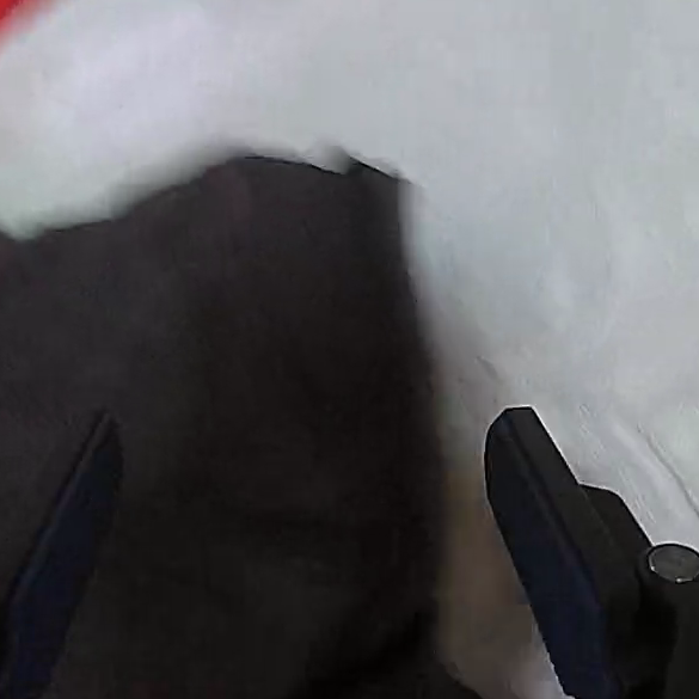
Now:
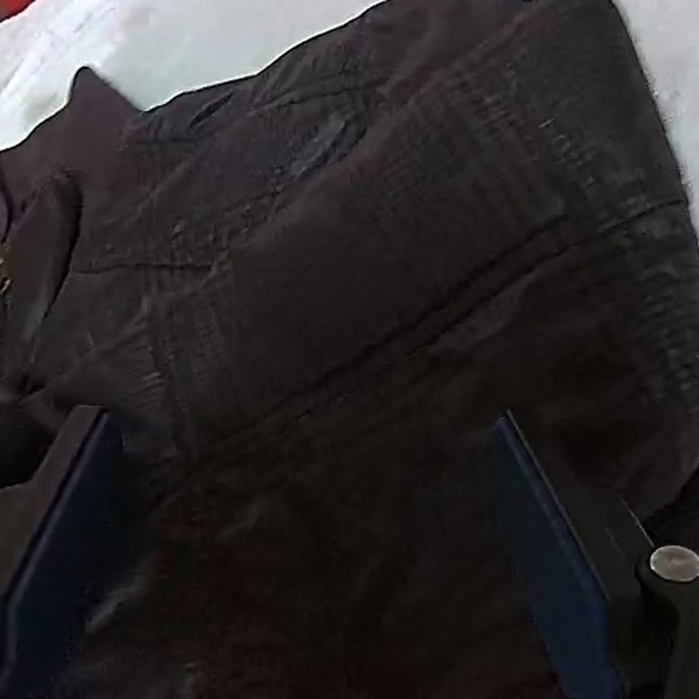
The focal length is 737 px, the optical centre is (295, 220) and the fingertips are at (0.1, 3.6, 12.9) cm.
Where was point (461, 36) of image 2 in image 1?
[265, 208]
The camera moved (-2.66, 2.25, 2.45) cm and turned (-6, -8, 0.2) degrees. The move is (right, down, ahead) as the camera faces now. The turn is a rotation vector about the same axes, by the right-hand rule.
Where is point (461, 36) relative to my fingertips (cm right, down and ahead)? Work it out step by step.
Same point in image 1: (265, 208)
Lens distortion: small
Without the rotation = (265, 208) rotated by (6, 8, -0.2) degrees = (368, 130)
Parallax in y = 130 − 36 = 94 px
Pixels from centre = 130 − 220 = -90 px
Depth = (focal length × move down − pixels from centre × move ahead) / parallax = (737 × 2.25 − (-90) × 2.45) / 94 = (1658.25 − (-220.5)) / 94 = 1878.75 / 94 = 20.0 cm
Right of the camera ≈ 4.7 cm
Down from the camera ≈ -5.2 cm
From the fingertips = (right, down, depth) − fingertips = (4.7, -5.2, 20.0) − (0.1, 3.6, 12.9) = (4.6, -8.8, 7.1) cm
Between the fingers? no
